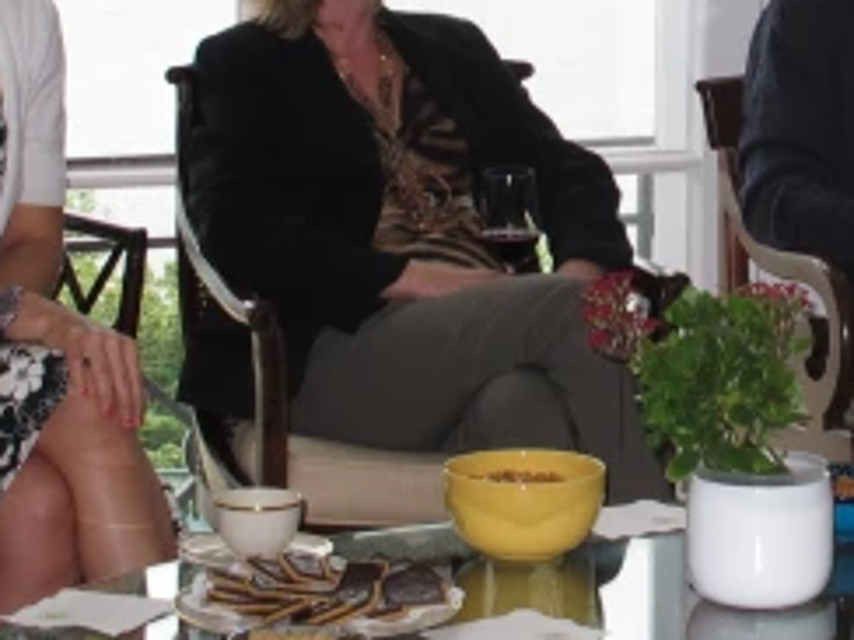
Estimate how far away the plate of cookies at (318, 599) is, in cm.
278.7
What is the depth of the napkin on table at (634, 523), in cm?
316.0
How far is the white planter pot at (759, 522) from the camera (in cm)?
285.9
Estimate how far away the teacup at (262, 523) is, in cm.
292.8
